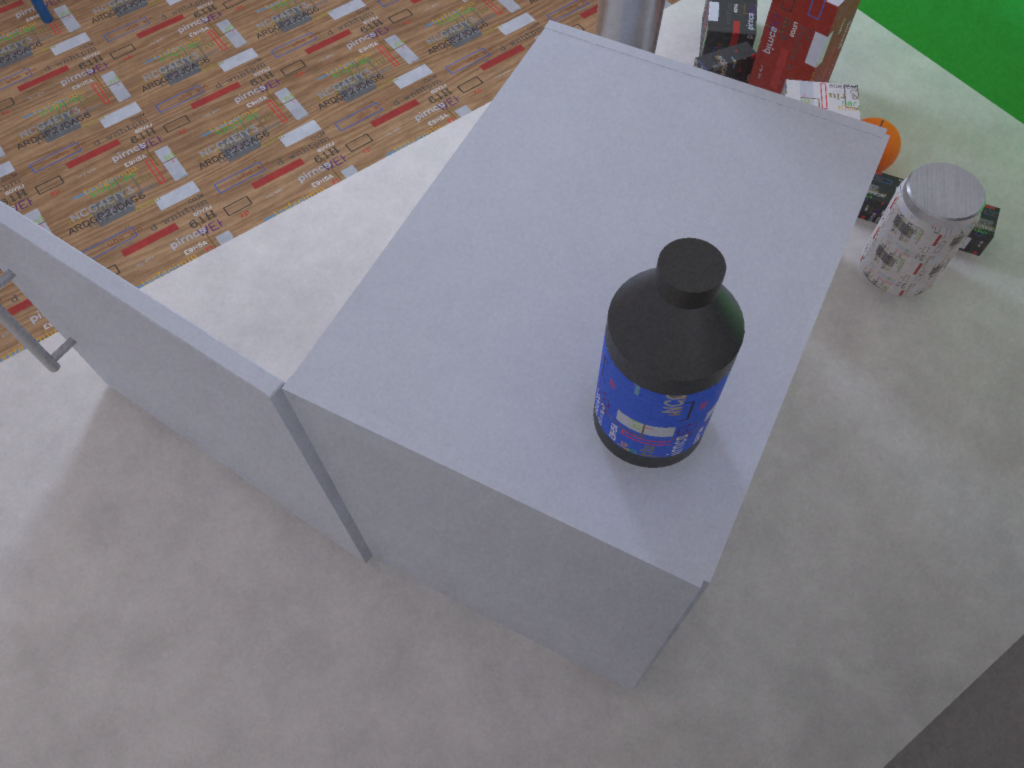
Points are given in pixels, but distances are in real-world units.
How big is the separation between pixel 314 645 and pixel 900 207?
73.5cm

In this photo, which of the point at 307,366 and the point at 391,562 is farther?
the point at 391,562

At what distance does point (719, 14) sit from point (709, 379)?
851mm

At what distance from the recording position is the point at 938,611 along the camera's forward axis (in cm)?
78.5

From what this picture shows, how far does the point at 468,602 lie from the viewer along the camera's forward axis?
2.549 ft

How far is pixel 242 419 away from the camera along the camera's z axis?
2.014 feet

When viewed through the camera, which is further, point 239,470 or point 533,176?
point 239,470

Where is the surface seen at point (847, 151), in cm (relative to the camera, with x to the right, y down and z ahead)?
(24.0, -16.6, 59.8)

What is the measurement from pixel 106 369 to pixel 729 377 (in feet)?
2.044

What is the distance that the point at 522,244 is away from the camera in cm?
56.3

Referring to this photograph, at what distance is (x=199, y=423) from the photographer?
2.452ft

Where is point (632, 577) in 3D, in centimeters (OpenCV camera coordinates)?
(7.1, 11.3, 48.9)

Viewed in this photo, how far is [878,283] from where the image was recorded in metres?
0.951

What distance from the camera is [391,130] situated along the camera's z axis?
6.535 ft

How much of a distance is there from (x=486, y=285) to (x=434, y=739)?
1.405 feet

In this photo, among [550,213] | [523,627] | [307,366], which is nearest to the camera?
[307,366]

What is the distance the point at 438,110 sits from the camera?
202.1 cm

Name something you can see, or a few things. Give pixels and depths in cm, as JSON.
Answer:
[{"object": "jar", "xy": [922, 228], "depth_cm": 85.8}]
